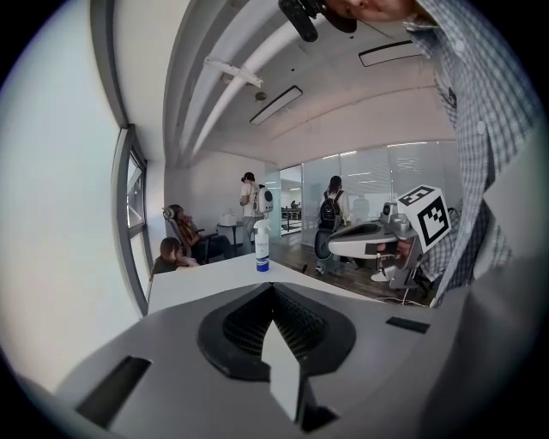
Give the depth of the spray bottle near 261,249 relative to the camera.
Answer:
around 0.55 meters
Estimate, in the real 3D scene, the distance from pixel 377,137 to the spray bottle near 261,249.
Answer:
around 3.23 meters
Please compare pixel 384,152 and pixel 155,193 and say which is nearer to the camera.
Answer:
pixel 155,193
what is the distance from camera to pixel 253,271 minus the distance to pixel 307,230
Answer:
around -3.02 meters
